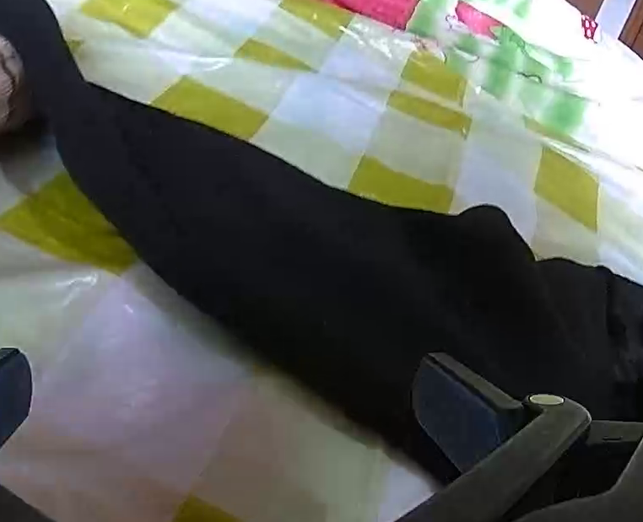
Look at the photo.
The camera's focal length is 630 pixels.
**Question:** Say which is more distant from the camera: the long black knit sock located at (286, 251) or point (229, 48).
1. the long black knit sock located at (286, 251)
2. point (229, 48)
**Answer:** 2

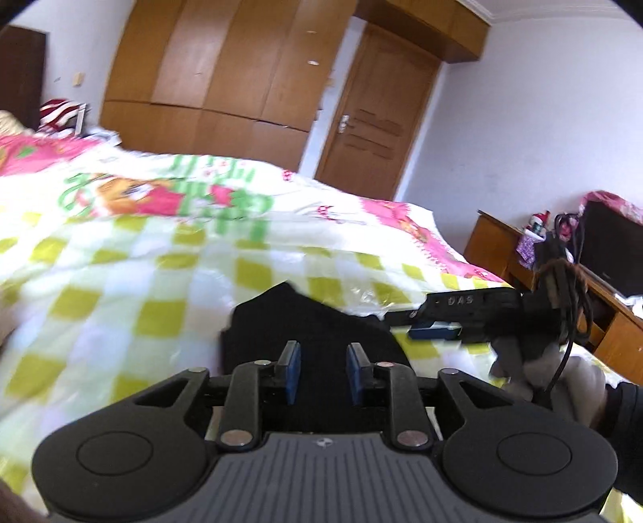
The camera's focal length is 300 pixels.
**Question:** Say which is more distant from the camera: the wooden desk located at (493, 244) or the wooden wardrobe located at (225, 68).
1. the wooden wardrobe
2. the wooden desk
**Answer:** 1

